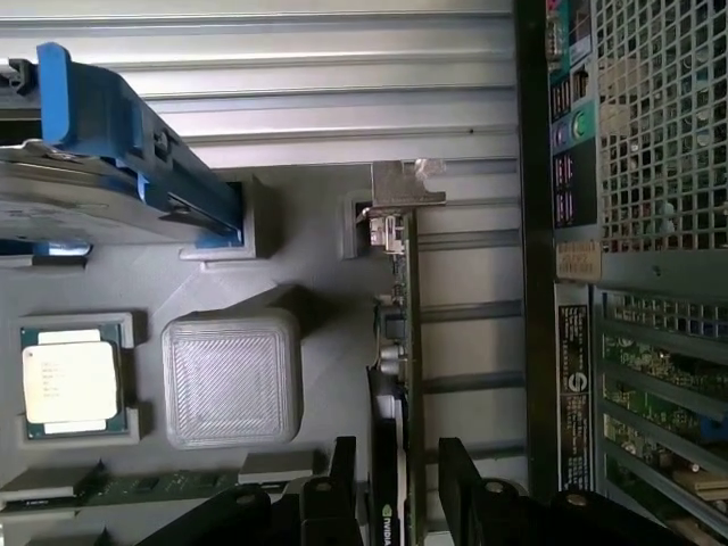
Check: the case wall seen at [660, 126] nearer than 0.2 metres to camera? Write 1 for yes and 0 for no.
1

Depth to the square chip seen at [68, 381], please.
0.206 metres

Which is further off, the spot at [203, 385] or the spot at [129, 17]?
the spot at [129, 17]

